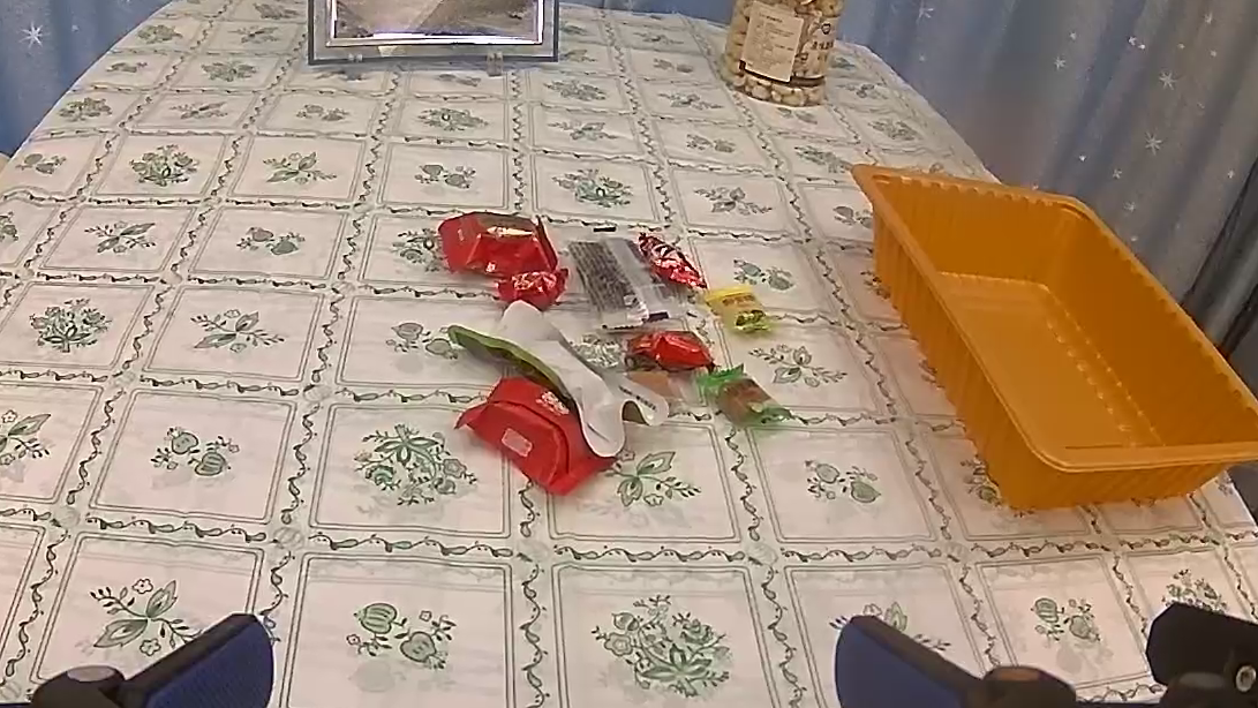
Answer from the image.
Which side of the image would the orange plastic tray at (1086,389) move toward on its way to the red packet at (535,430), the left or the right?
left
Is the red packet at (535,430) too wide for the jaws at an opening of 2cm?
yes
